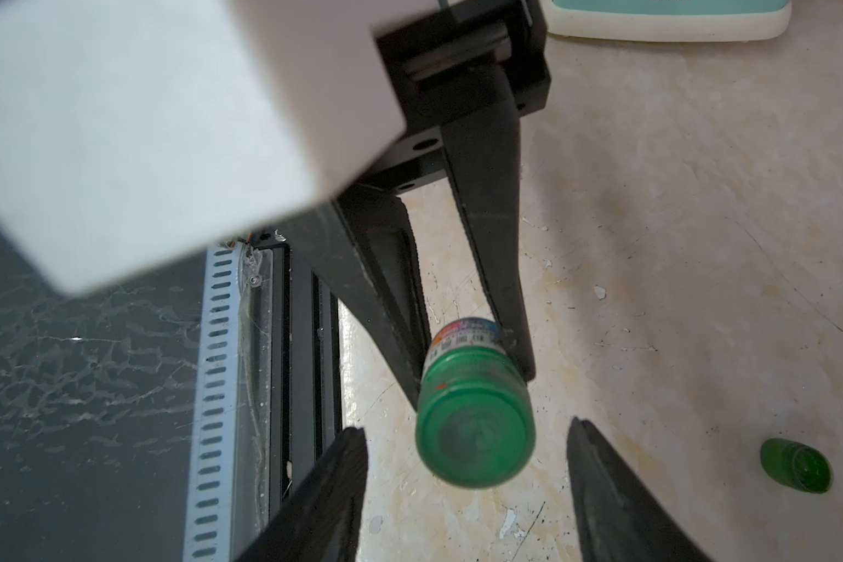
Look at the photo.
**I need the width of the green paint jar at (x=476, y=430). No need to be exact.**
Around 3 centimeters

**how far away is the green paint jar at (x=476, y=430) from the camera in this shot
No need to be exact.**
Around 10 centimeters

